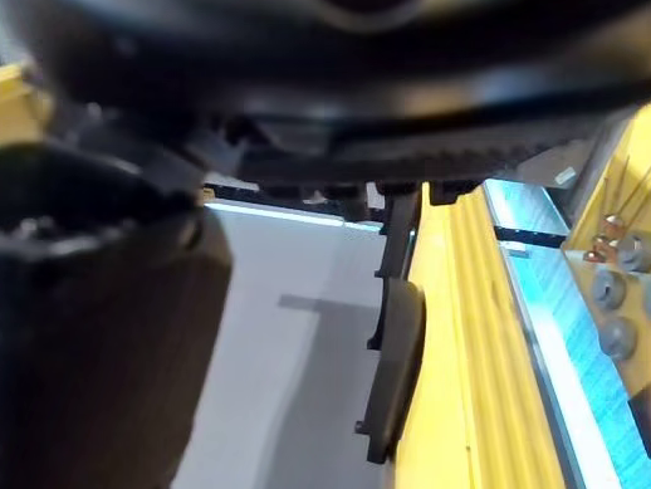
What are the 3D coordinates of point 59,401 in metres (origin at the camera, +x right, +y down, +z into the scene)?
(-0.032, 0.019, 0.045)

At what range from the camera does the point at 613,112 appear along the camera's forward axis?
53 millimetres

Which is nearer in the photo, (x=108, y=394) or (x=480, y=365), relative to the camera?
(x=108, y=394)

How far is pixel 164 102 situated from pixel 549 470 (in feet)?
0.745

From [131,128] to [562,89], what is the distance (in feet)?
0.188

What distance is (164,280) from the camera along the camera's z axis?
2.10 inches

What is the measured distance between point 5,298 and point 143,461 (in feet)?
0.114

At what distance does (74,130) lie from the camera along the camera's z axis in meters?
0.052

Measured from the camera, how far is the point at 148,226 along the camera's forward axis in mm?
52

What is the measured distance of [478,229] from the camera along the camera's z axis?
33.2 cm

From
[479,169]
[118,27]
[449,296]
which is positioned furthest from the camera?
[449,296]

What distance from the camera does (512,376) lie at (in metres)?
0.221

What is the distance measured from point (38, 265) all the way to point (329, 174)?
1.71 inches

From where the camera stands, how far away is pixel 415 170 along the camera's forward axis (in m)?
0.065

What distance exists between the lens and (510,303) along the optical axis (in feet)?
0.868

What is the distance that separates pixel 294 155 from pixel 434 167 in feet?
0.078

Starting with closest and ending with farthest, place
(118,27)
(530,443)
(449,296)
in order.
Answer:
(118,27) < (530,443) < (449,296)

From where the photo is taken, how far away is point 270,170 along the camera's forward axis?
0.065m

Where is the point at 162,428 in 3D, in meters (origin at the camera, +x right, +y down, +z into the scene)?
(-0.027, 0.030, 0.061)

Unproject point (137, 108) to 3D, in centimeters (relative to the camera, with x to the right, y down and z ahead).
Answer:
(-2.5, -1.8, 5.2)

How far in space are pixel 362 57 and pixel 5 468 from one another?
6.5cm

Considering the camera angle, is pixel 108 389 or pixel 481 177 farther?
pixel 481 177
